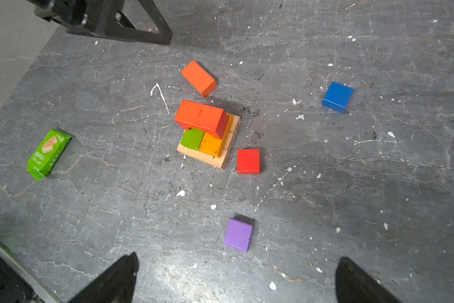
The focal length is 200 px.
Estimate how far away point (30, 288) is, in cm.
30.1
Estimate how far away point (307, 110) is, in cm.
29.0
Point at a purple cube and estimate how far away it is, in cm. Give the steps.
Pixel: (239, 231)
Edges: (226, 232), (250, 238)
Span in pixels = sqrt((250 - 226)^2 + (238 - 232)^2) = 25 px
Physical span ≈ 2.9 cm
Depth = focal length * physical span / span in pixels = 200 * 2.9 / 25 = 23.2 cm
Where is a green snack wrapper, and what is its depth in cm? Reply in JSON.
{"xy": [44, 158], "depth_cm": 35.2}
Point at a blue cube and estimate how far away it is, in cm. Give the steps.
Pixel: (338, 94)
Edges: (326, 92), (348, 101)
Span in pixels = sqrt((348 - 326)^2 + (101 - 92)^2) = 24 px
Physical span ≈ 3.0 cm
Depth = focal length * physical span / span in pixels = 200 * 3.0 / 24 = 25.0 cm
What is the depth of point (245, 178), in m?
0.28
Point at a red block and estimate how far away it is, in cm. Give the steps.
Pixel: (198, 116)
Edges: (198, 129), (205, 104)
Span in pixels = sqrt((205 - 198)^2 + (129 - 104)^2) = 26 px
Physical span ≈ 3.1 cm
Depth = focal length * physical span / span in pixels = 200 * 3.1 / 26 = 23.8 cm
